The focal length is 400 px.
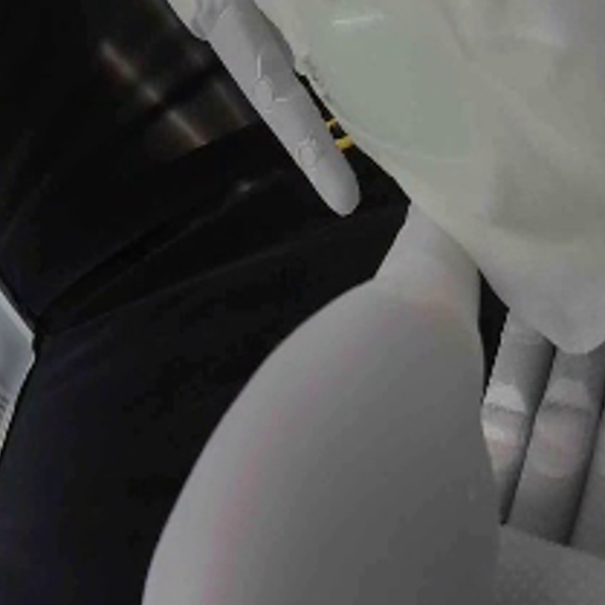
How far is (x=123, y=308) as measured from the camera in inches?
47.78

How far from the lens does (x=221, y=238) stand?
1.149 m

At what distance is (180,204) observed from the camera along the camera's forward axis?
1213mm

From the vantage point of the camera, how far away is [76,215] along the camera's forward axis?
118.1 centimetres

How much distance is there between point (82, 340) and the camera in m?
1.227

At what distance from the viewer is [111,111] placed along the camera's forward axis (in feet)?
3.371

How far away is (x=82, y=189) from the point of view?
114.0 centimetres

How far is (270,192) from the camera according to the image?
1169 mm
